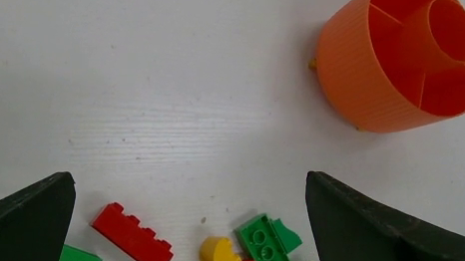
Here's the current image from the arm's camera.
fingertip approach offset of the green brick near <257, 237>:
7.0 centimeters
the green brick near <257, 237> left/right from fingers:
Right: 5.6 centimeters
